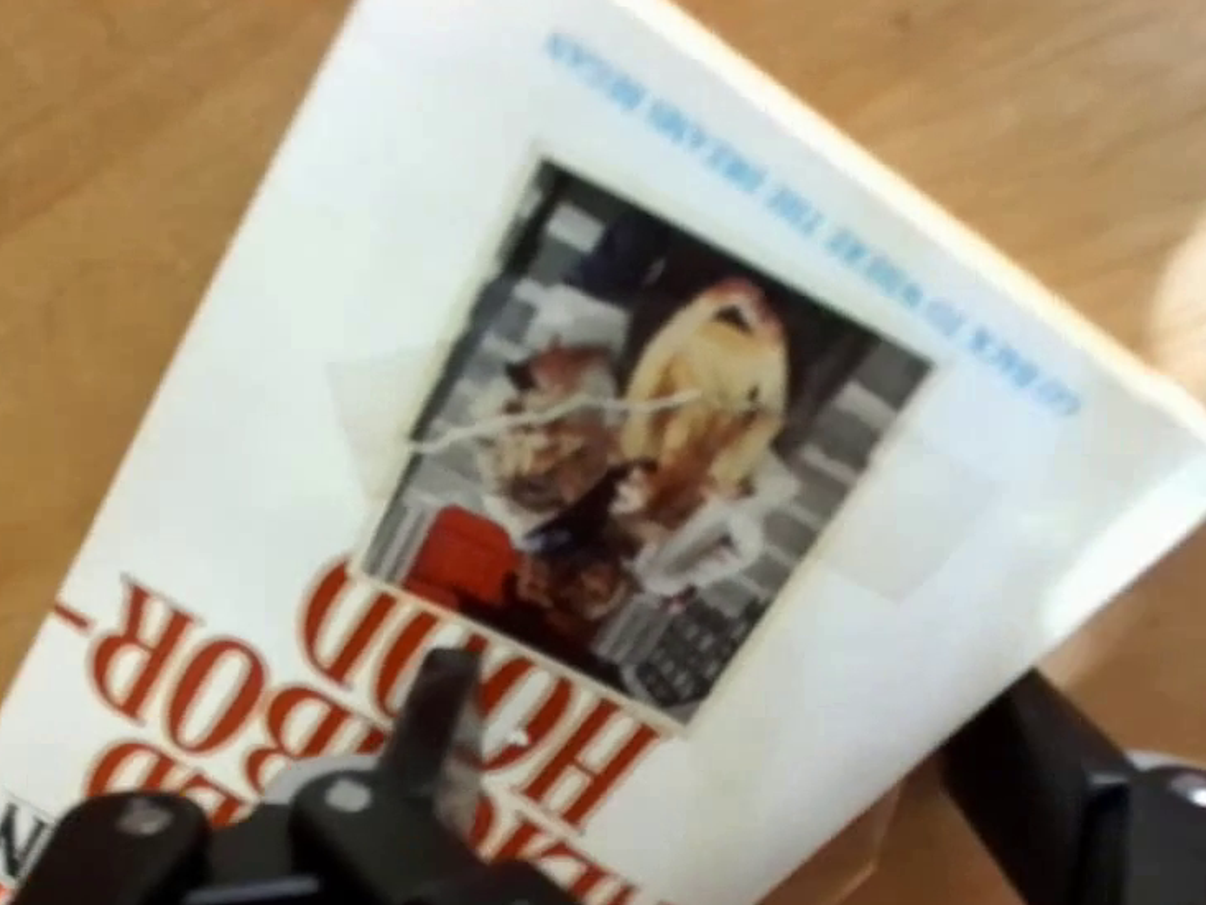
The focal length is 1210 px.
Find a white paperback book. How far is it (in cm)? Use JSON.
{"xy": [632, 413], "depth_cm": 14.1}
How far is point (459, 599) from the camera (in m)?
0.157
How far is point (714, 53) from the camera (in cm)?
12.8
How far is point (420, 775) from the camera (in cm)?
12.5
